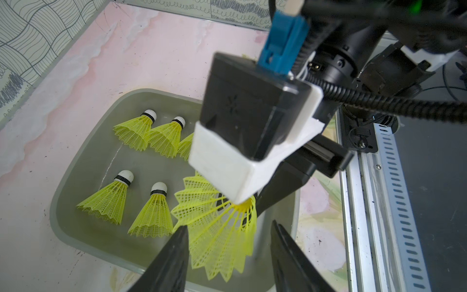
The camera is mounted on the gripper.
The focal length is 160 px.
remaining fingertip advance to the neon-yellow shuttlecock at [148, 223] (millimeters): 96
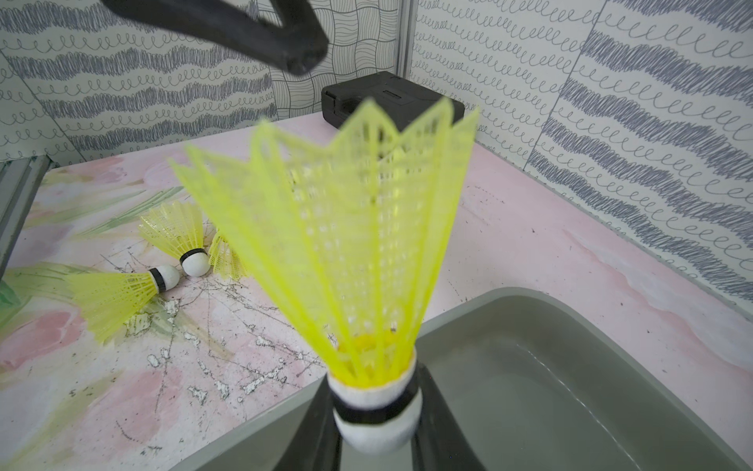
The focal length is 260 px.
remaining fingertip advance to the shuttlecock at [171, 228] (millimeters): 199
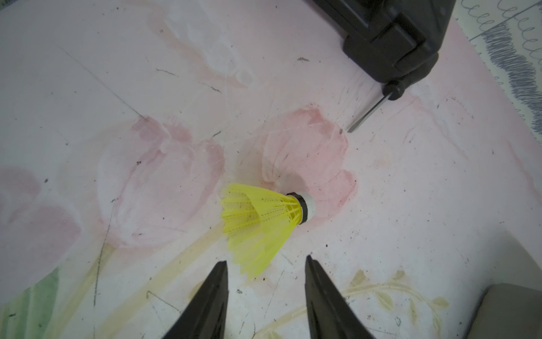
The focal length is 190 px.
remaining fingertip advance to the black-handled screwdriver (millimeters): 170
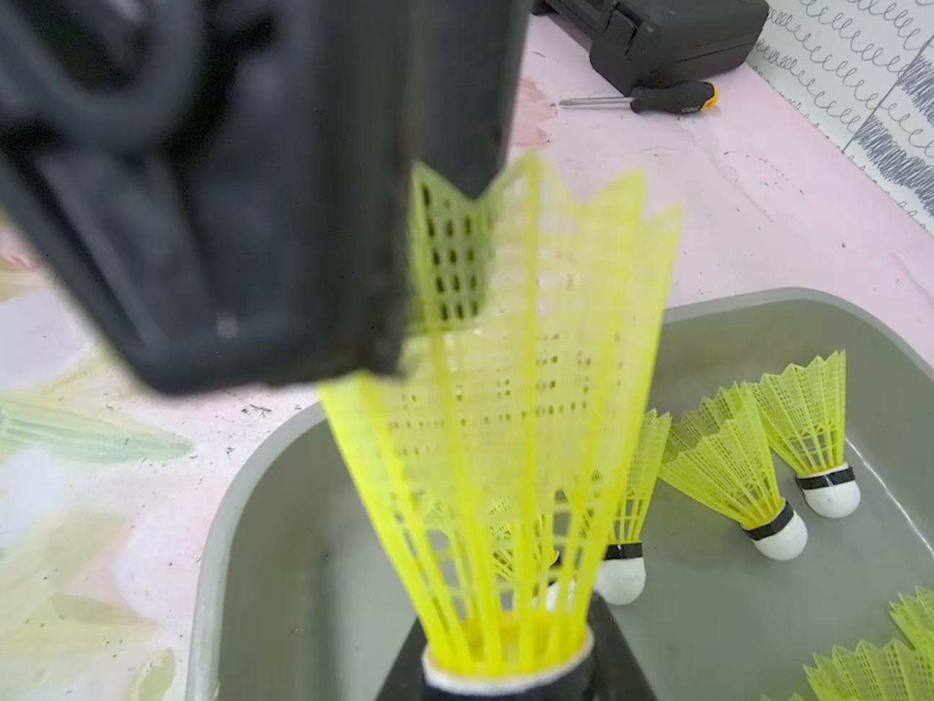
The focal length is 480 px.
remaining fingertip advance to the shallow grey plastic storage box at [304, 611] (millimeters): 71
